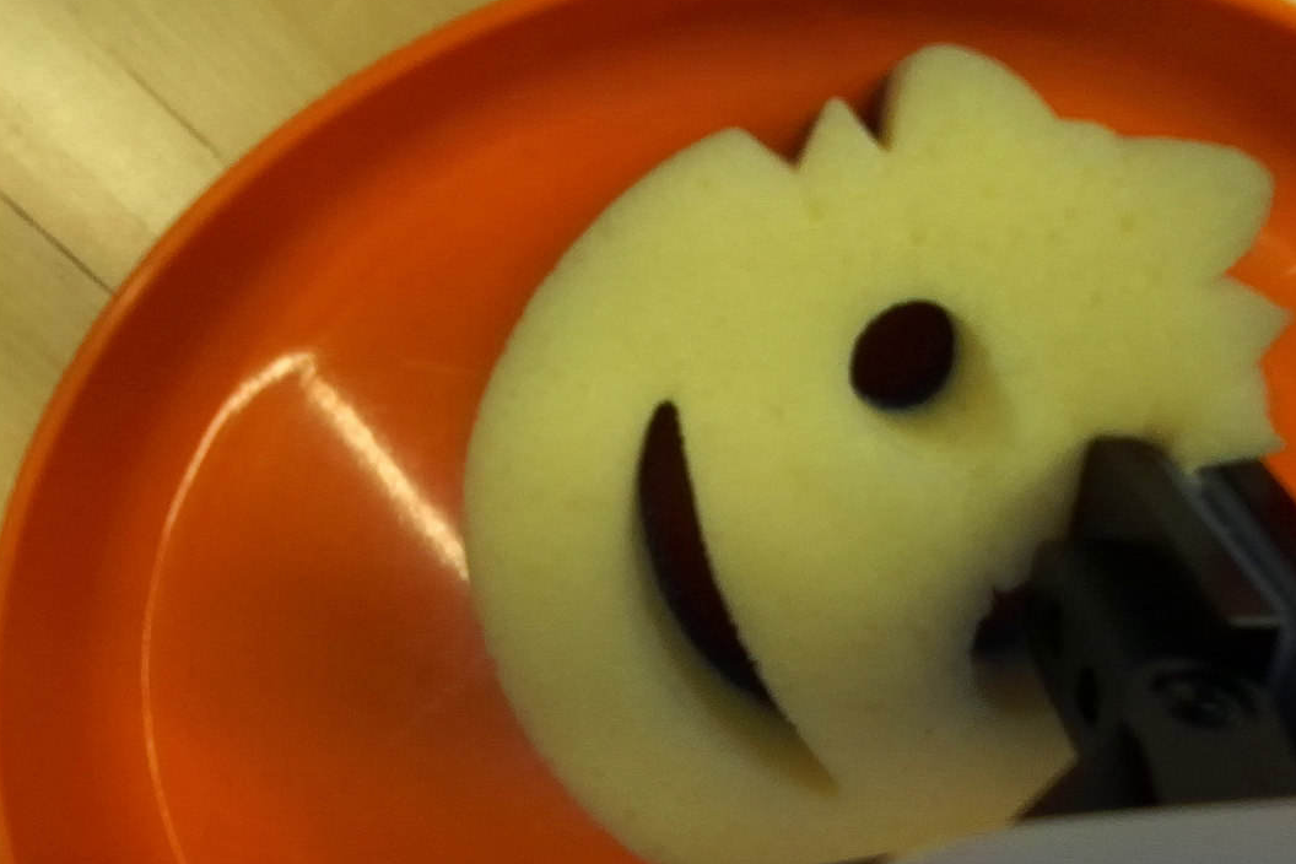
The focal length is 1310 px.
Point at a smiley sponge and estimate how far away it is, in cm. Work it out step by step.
Pixel: (833, 349)
Opposite edges: (604, 825), (1068, 121)
Span in the image = sqrt((1068 - 604)^2 + (825 - 121)^2) = 843 px
Real span ≈ 10.5 cm
Depth = focal length * real span / span in the image = 1310 * 10.5 / 843 = 16.3 cm
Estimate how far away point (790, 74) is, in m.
0.172
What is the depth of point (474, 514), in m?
0.169
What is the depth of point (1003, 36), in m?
0.165
